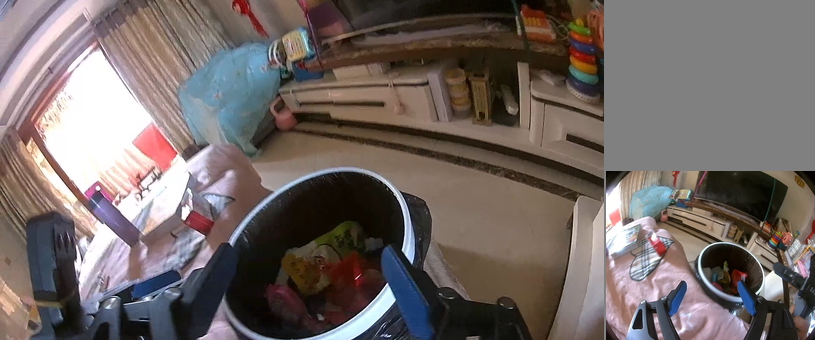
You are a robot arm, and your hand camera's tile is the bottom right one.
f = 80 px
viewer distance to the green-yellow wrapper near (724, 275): 9 inches
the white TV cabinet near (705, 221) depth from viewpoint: 40 inches
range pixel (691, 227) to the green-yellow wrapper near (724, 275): 46 inches
